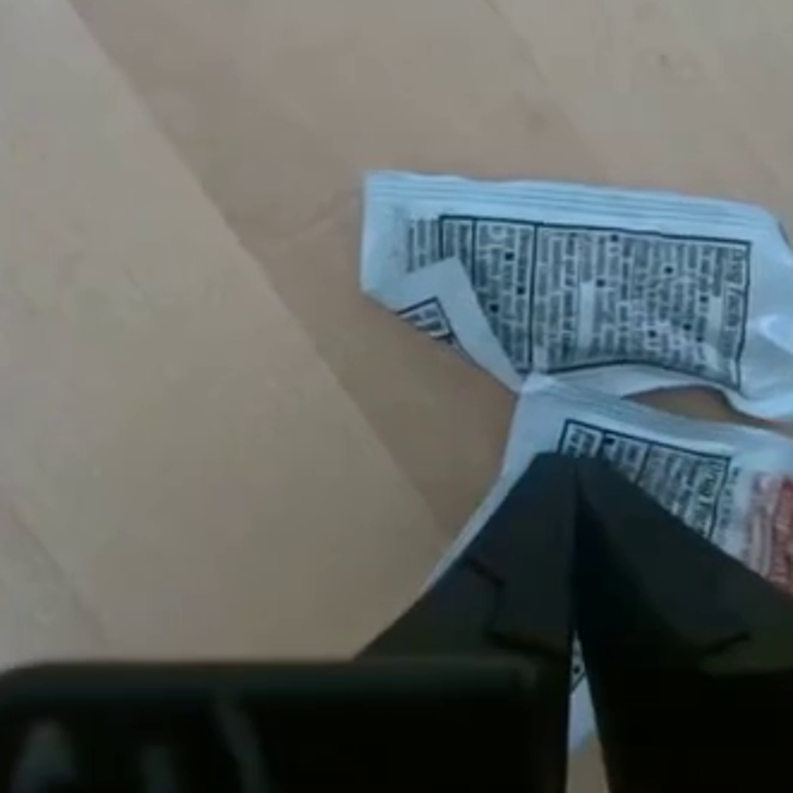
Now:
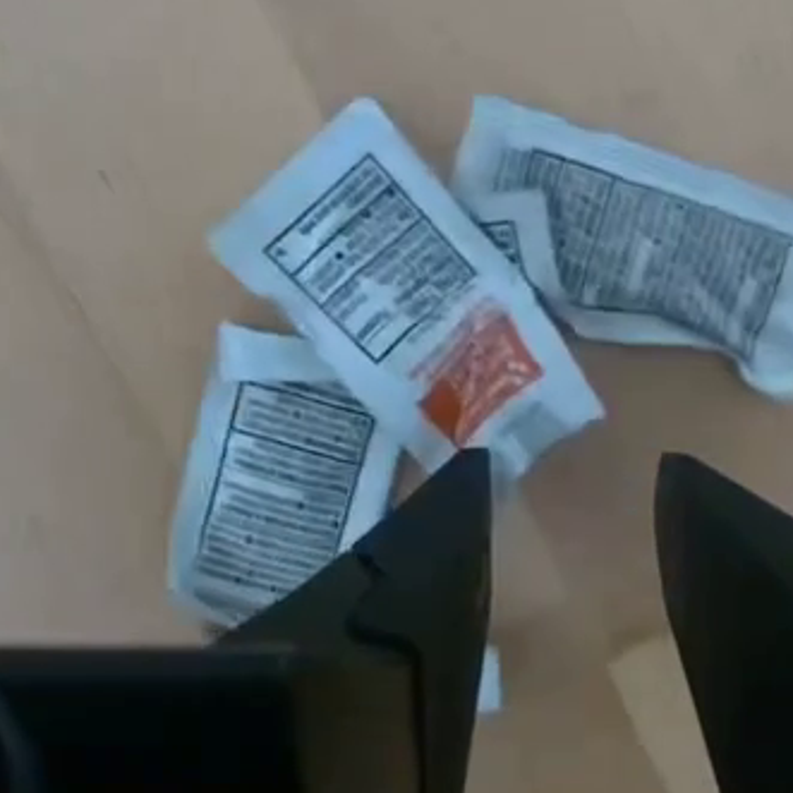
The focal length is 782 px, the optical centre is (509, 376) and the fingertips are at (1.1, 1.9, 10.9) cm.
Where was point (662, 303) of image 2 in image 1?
[623, 347]
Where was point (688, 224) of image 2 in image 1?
[629, 255]
